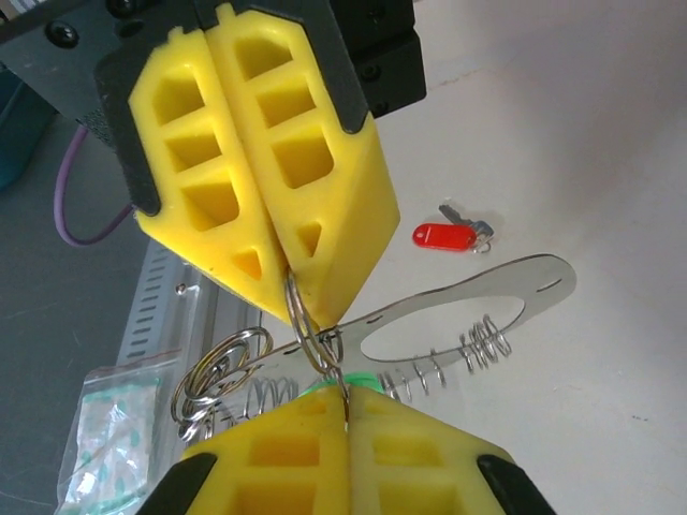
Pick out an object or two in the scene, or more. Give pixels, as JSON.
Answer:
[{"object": "keyring", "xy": [457, 235]}, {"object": "small wire ring", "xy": [323, 348]}]

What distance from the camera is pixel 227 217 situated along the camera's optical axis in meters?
0.089

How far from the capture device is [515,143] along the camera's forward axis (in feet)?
1.189

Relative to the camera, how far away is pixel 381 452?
0.071 meters

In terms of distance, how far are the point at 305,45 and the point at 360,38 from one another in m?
0.047

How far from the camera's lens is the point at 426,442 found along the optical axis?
2.77 inches

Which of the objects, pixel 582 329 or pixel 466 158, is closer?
pixel 582 329

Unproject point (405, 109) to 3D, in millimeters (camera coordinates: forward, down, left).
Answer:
(433, -152, -66)

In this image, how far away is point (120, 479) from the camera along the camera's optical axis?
0.917 ft

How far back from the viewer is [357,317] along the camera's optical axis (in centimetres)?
31.1

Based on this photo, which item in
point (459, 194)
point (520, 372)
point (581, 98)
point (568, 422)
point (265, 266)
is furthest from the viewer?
point (581, 98)

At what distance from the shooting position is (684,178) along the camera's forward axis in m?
0.296

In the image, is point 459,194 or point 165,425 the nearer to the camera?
point 165,425

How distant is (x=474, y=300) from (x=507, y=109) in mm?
203

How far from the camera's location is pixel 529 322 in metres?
0.270

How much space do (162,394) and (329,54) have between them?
11.90 inches

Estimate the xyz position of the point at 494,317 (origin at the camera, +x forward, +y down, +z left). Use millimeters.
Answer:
(279, 39, -101)

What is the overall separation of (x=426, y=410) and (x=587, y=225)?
173mm
